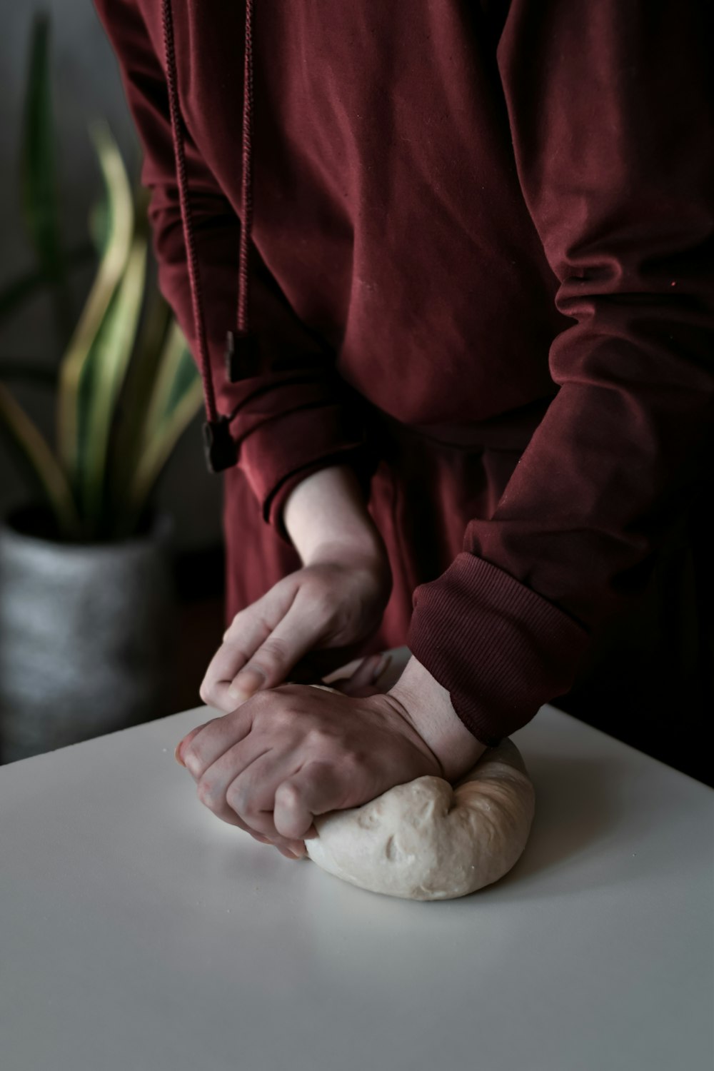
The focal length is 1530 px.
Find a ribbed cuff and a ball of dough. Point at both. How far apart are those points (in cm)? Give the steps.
Ribbed cuff: pixel (493, 646), depth ≈ 80.7 cm
Ball of dough: pixel (433, 831), depth ≈ 79.9 cm
Gap across the image ≈ 10.1 cm
Depth gap = 80.7 - 79.9 = 0.8 cm
Straight-line distance = √(gap across the image² + depth gap²) = √(10.1² + 0.8²) = 10.1 cm
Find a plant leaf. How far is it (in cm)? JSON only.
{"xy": [96, 293], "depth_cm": 172.5}
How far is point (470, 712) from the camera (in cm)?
82.1
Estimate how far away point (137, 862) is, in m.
0.815
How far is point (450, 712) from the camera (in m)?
0.844
